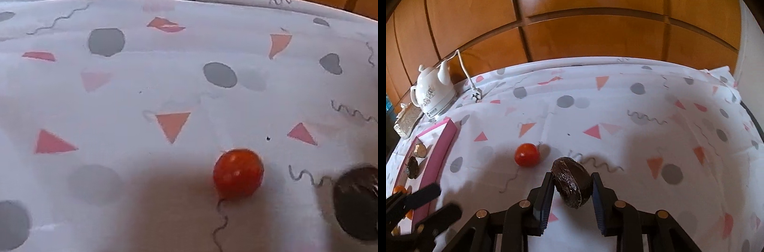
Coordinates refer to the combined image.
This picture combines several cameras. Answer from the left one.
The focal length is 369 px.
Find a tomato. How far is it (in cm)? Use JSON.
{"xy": [237, 175], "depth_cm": 19.7}
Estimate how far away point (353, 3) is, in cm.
44.4
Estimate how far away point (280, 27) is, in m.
0.384
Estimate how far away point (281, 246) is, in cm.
19.1
